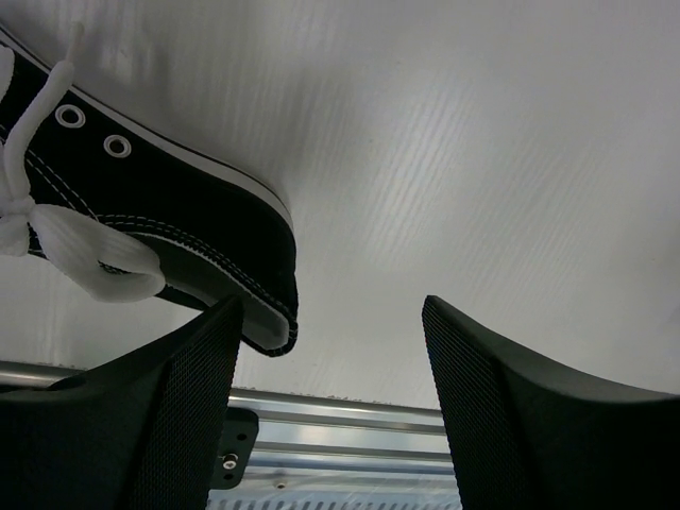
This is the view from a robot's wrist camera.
| the black sneaker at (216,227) lateral side relative to the gripper | left |
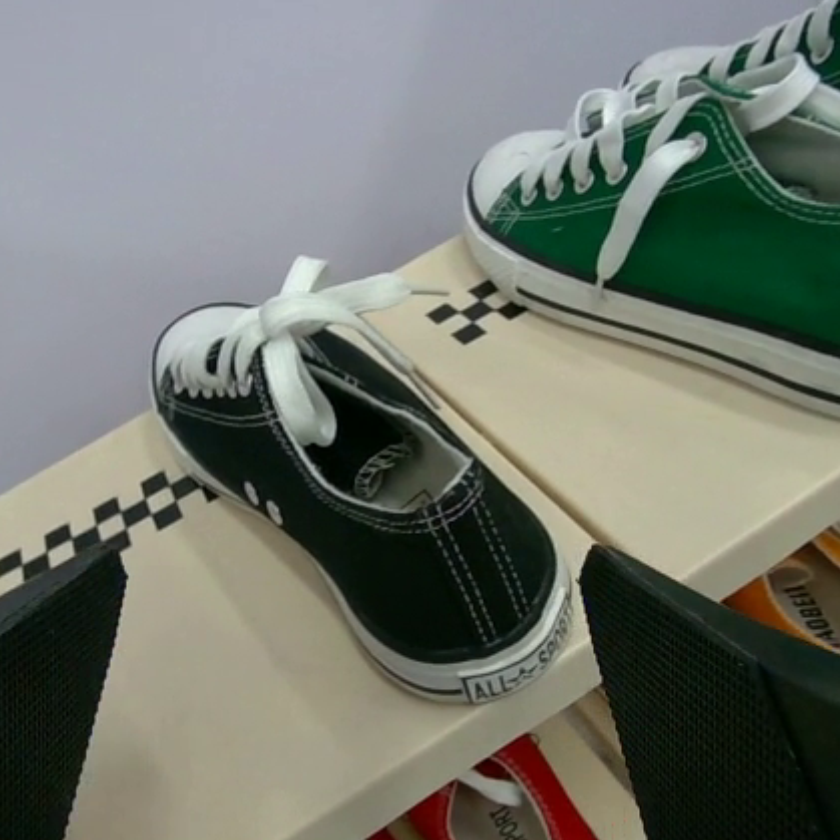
| the black sneaker at (444,574) lateral side relative to the gripper | right |
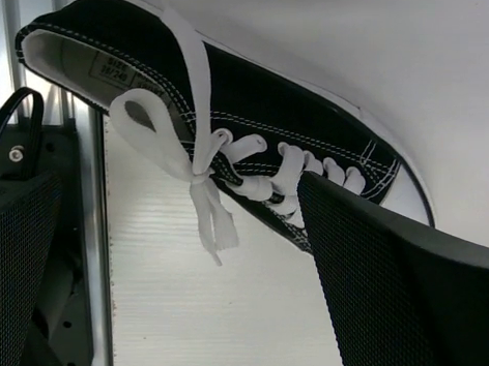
| the black sneaker lateral side relative to the gripper | right |
